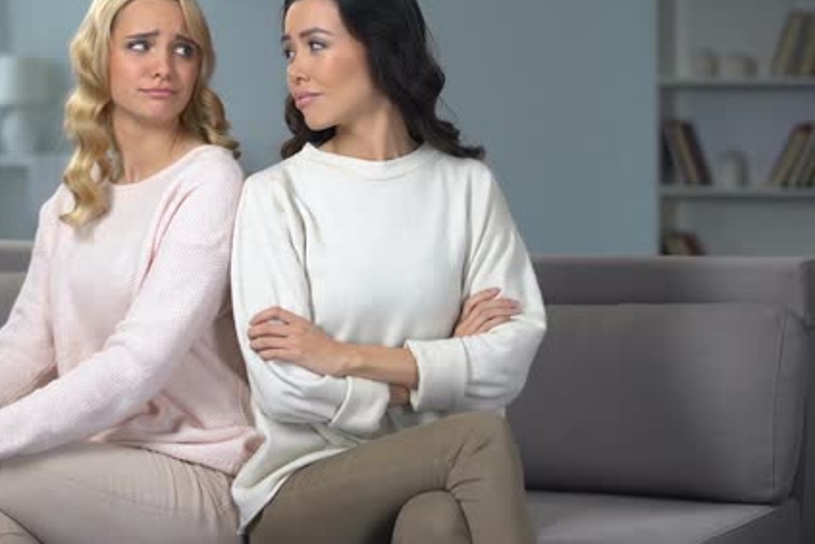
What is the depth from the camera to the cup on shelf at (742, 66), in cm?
615.2
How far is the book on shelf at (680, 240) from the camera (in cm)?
630.9
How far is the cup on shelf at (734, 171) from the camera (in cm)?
621.1
